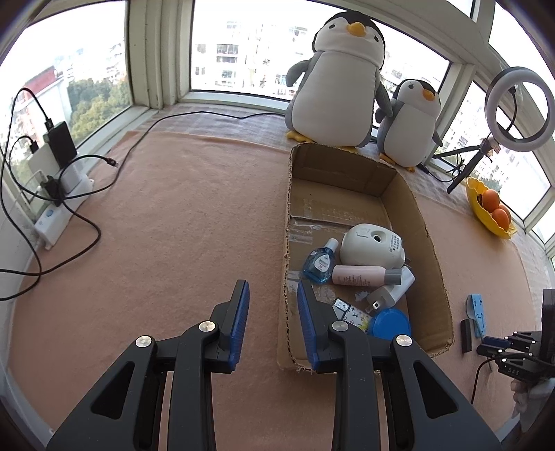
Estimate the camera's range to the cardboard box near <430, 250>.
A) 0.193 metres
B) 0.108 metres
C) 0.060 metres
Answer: A
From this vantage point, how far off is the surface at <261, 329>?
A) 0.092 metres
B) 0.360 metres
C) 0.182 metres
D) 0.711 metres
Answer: C
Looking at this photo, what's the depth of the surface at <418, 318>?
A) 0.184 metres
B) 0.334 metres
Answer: A
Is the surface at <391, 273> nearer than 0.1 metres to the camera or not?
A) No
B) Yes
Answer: A
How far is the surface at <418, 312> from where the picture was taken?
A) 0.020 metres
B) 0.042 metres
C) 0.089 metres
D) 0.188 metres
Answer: D
